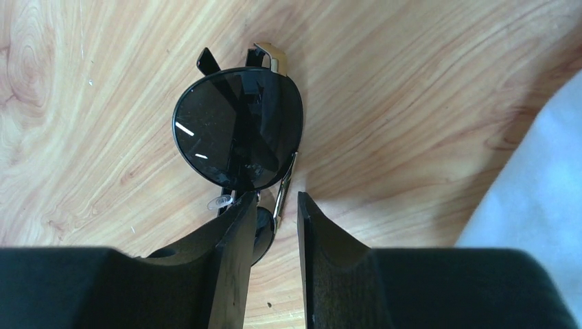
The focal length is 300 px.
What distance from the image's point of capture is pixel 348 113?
12.4 cm

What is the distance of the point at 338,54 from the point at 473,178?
7.1cm

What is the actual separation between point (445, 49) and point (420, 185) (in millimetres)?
54

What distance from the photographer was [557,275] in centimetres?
8.2

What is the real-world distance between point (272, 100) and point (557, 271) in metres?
0.108

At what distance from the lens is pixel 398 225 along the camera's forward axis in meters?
0.137

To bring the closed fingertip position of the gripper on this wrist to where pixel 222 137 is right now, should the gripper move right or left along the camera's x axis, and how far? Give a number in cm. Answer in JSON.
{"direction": "left", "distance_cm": 2.2}

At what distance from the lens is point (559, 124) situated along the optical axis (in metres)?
0.082

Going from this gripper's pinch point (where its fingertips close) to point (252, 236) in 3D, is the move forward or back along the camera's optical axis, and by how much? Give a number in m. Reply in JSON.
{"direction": "back", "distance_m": 0.022}

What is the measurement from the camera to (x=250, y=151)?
132 millimetres

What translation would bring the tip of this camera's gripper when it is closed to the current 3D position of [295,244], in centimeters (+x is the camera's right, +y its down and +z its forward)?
(1.0, 2.8, 2.4)

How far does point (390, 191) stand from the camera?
132 millimetres

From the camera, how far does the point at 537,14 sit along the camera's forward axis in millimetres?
86

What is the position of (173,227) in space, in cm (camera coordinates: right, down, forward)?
(-8.6, 4.9, 22.1)

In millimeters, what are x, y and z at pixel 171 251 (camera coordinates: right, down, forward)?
(-30, 23, 76)

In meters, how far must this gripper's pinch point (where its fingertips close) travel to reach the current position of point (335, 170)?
0.034

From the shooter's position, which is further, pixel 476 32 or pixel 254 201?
pixel 254 201

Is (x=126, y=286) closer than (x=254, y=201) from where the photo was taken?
Yes

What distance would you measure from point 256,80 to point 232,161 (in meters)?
0.037

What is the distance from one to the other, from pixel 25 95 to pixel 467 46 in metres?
0.294

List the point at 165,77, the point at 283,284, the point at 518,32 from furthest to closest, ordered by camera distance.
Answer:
the point at 283,284, the point at 165,77, the point at 518,32

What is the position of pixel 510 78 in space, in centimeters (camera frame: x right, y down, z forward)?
(7.2, -2.7, 9.5)

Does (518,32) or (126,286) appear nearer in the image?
(126,286)

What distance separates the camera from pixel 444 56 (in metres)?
0.100

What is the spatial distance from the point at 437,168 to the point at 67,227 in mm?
355

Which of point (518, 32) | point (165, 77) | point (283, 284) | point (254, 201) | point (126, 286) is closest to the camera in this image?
point (126, 286)

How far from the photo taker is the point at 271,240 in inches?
6.86
